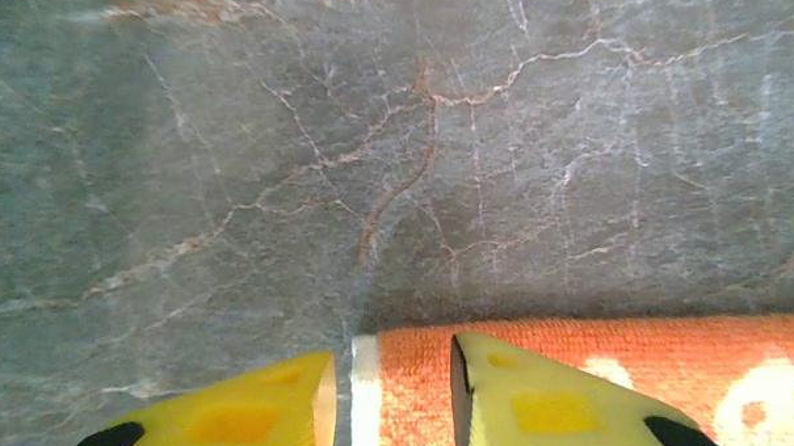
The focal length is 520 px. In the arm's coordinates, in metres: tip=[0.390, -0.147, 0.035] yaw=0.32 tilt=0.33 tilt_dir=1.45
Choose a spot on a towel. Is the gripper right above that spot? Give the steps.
Towel: pixel (738, 373)
Spot straight below the gripper: (379, 311)
Offset right in the image ≈ 0.081 m
Offset up in the image ≈ -0.017 m
Image right, in the arm's axes = (cos(yaw), sin(yaw)) = (cos(0.32), sin(0.32)) = (0.949, 0.315)
Image up, in the arm's axes = (-sin(yaw), cos(yaw)) = (-0.315, 0.949)
Move = offset right · image right + offset up · image up = 0.081 · (0.949, 0.315) + (-0.017) · (-0.315, 0.949) = (0.082, 0.009) m
Goal = tip + move = (0.390, -0.147) + (0.082, 0.009) = (0.472, -0.138) m
Length of the move = √(0.082² + 0.009²) = 0.082 m
Lined up (within 0.02 m)? 0.082 ≥ 0.02, so no
